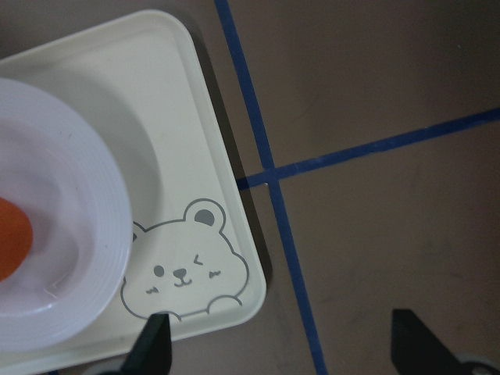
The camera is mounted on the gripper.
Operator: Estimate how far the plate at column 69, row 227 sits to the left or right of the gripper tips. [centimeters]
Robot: 16.8 to the left
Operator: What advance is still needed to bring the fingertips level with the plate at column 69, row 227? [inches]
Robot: 6.0
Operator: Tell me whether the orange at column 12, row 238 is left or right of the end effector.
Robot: left
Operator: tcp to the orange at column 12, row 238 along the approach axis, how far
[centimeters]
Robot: 12.9
